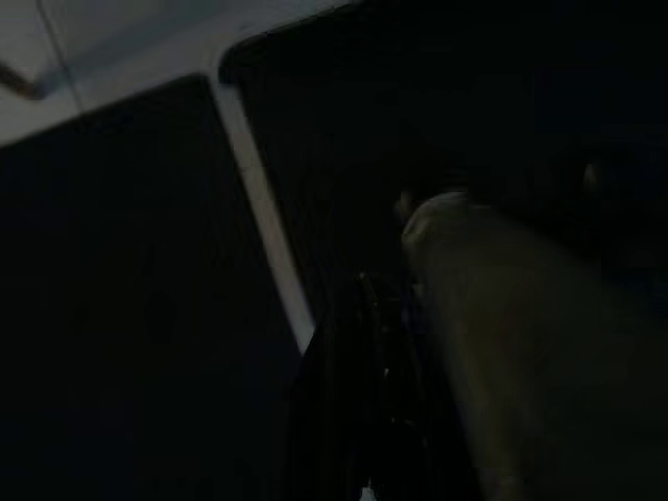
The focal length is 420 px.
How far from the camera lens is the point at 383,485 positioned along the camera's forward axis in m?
0.06

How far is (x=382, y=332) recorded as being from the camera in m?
0.07

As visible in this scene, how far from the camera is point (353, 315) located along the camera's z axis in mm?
79

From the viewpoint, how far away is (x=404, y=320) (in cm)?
8.2
